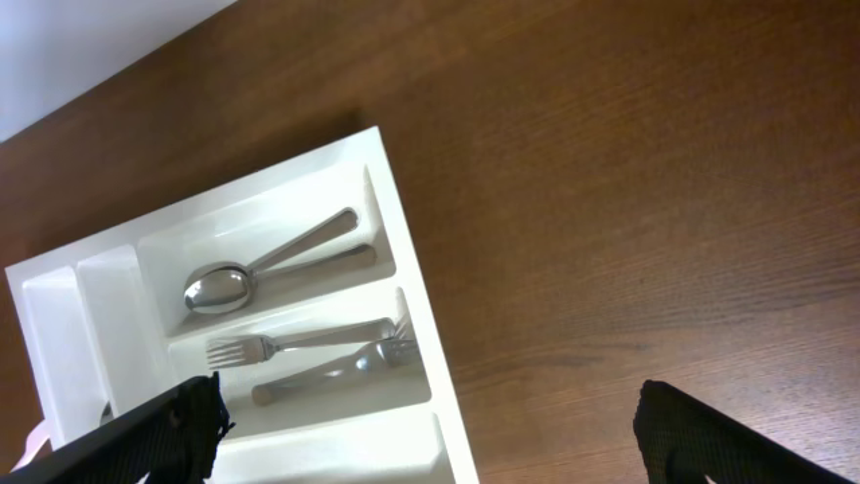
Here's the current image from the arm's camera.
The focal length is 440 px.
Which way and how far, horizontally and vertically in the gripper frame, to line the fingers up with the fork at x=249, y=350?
The in-plane displacement from the gripper axis to the fork at x=249, y=350 amounts to 17.4 cm to the left and 20.2 cm down.
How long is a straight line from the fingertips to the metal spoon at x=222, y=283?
Something like 37.6 cm.
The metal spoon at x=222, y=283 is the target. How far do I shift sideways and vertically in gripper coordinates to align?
Move 19.7 cm to the left and 13.9 cm down.
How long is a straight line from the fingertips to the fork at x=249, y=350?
Something like 37.8 cm.
